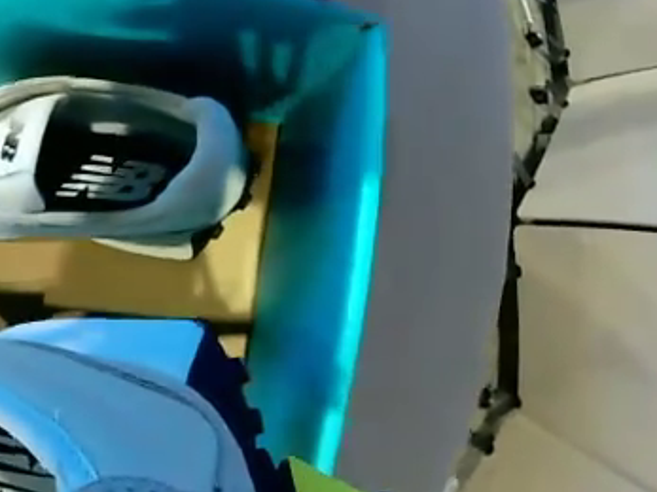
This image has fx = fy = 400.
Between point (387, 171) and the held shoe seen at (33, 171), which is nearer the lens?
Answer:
held shoe seen at (33, 171)
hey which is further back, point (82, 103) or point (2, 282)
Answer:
point (2, 282)
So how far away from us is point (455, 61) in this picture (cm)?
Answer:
34.6
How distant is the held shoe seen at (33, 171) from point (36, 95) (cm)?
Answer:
4.2
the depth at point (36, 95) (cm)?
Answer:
13.4
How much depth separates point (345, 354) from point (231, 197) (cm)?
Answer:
2.6
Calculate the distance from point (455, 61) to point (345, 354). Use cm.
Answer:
32.0
